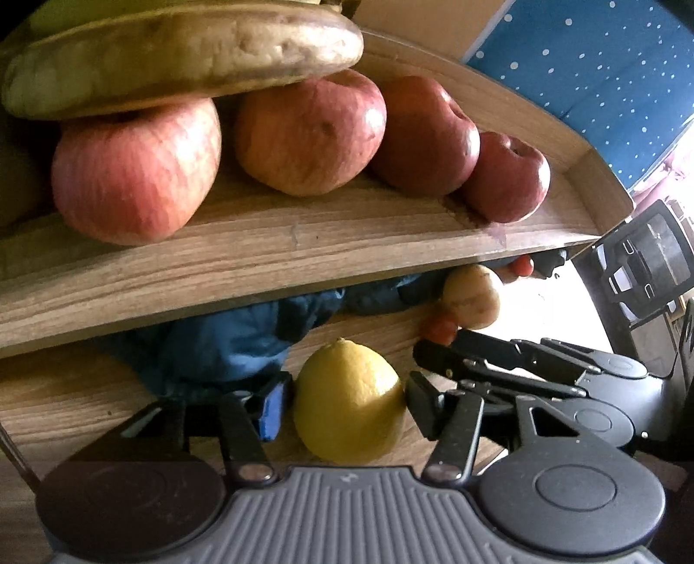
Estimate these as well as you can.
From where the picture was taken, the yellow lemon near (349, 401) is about 12.7 cm away.
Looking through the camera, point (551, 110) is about 24.5 cm away.
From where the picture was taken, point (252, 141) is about 10.9 cm away.
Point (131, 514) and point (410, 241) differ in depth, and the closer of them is point (131, 514).
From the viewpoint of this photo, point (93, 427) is 11.7 cm away.
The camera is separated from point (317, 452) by 13.4 cm.
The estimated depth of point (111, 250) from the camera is 9.8 cm.
